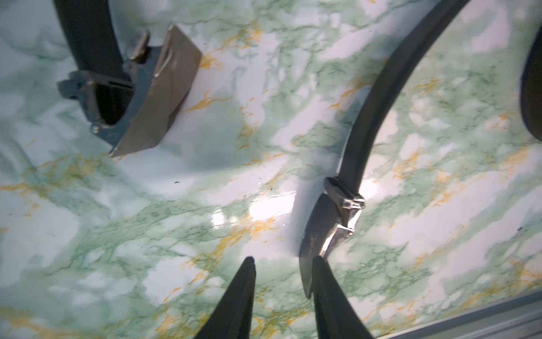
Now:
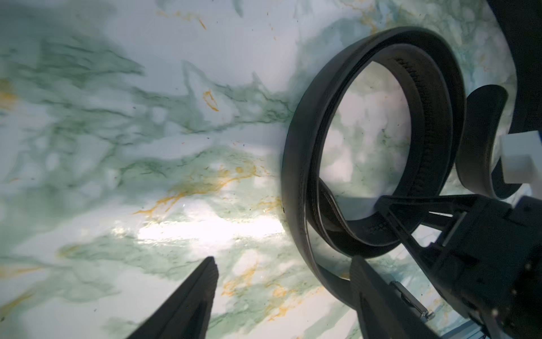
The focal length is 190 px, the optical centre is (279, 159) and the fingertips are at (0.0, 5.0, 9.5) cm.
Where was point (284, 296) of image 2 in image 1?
[447, 181]
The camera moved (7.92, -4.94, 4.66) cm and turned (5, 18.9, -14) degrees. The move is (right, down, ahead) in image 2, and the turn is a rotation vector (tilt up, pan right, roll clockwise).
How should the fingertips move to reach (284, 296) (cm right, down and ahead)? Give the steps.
Match in image 1: (447, 181)
Lens distortion: small, but non-square pixels can throw off triangulation
Estimated depth ≈ 17.5 cm
Right of the camera ≈ 0.4 cm
Down from the camera ≈ 11.9 cm
From the fingertips = (right, down, depth) − fingertips = (0.4, 11.9, 17.5) − (0.0, 5.0, 9.5) = (0.4, 6.9, 8.0) cm
Between the fingers? no
